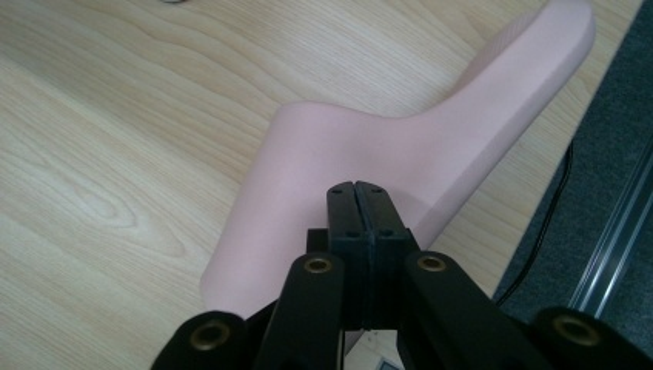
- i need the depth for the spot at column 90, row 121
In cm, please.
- 21.5 cm
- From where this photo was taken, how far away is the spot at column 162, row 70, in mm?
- 220 mm
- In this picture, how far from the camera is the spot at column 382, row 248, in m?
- 0.080 m
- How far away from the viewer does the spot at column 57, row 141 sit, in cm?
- 21.3 cm
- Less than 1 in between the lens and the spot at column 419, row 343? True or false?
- False
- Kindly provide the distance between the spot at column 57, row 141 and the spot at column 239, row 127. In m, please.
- 0.116 m
